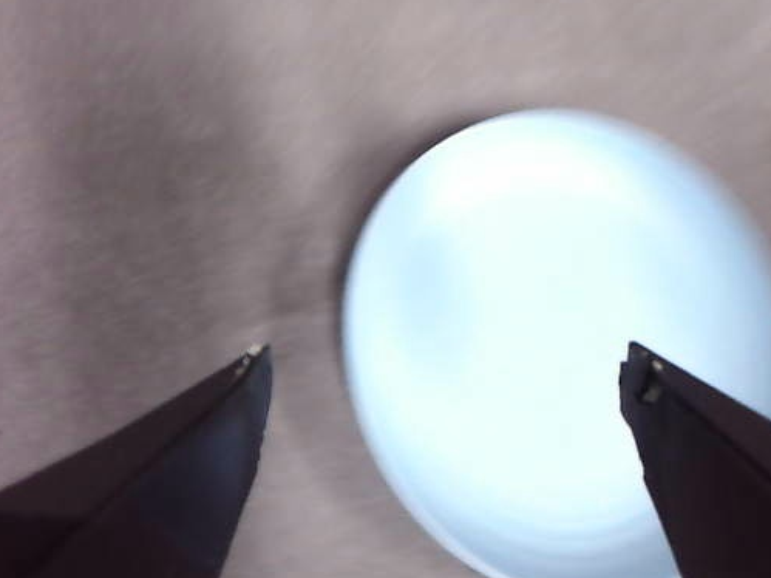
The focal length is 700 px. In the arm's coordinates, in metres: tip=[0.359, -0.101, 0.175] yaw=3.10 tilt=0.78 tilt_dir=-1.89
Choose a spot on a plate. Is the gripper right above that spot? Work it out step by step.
Plate: at (550, 237)
Spot straight below the gripper: (343, 442)
Error right in the picture ≈ 0.088 m
Error up in the picture ≈ 0.091 m
Picture right, in the arm's axes = (cos(yaw), sin(yaw)) = (cos(3.10), sin(3.10)) = (-0.999, 0.042)
Picture up, in the arm's axes = (-sin(yaw), cos(yaw)) = (-0.042, -0.999)
Move = error right × picture right + error up × picture up = 0.088 × (-0.999, 0.042) + 0.091 × (-0.042, -0.999) = (-0.092, -0.087) m
New position = tip + move = (0.359, -0.101) + (-0.092, -0.087) = (0.267, -0.188) m
Distance to move = √((-0.092)² + (-0.087)²) = 0.127 m
Lined up (within 0.02 m)? 0.127 ≥ 0.02, so no
